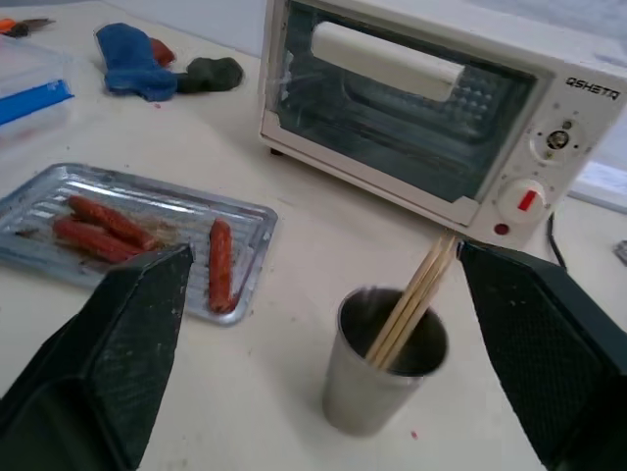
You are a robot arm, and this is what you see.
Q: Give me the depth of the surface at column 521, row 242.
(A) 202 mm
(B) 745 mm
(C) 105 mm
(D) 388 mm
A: D
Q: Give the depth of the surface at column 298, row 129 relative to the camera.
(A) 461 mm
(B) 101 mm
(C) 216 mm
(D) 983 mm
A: A
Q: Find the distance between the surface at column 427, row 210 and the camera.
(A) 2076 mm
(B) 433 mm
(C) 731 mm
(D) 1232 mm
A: B
